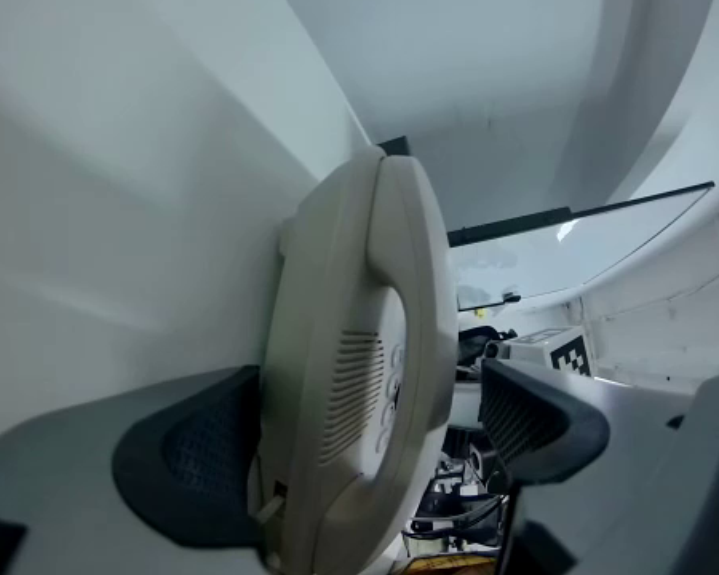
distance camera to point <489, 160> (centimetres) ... 62.8
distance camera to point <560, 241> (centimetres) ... 53.2
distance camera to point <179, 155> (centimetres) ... 9.3
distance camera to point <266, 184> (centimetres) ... 14.8
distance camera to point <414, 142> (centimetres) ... 57.7
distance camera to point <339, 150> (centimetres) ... 25.1
